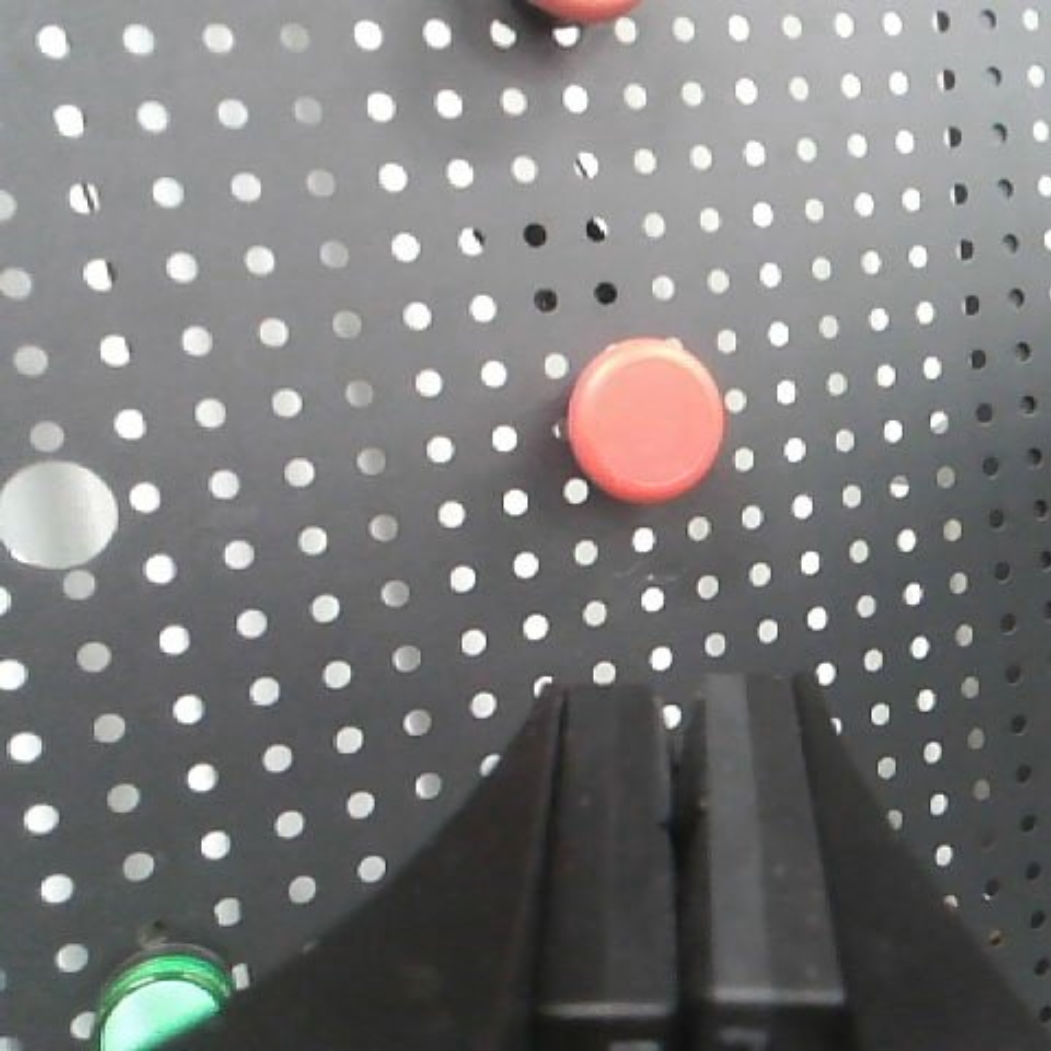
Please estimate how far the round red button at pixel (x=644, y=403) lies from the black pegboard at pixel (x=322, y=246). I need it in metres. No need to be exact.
0.08 m

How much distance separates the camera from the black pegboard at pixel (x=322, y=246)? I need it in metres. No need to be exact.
0.24 m

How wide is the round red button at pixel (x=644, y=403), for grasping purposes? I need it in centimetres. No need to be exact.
4 cm

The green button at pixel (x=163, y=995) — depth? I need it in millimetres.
231 mm

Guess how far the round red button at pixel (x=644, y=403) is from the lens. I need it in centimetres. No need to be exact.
25 cm

